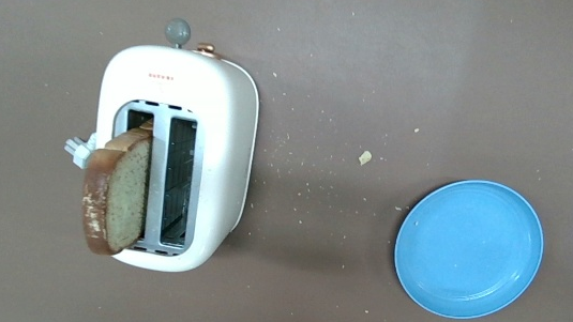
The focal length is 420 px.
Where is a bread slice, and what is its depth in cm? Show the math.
Position in the image: (117, 171)
Edge pixels: (109, 255), (120, 134)
Span in the image = √((120 − 109)² + (255 − 134)²) = 121 px
Real span ≈ 10.6 cm
Depth = focal length × real span ÷ span in the image = 420 × 10.6 ÷ 121 = 36.8 cm
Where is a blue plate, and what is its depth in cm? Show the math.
Position in the image: (469, 241)
Edge pixels: (395, 249), (542, 249)
Span in the image = 542 − 395 = 147 px
Real span ≈ 19.5 cm
Depth = focal length × real span ÷ span in the image = 420 × 19.5 ÷ 147 = 55.7 cm
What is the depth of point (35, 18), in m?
0.51
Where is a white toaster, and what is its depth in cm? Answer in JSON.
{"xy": [198, 97], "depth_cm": 37.8}
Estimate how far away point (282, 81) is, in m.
0.53
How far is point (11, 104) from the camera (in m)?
0.54
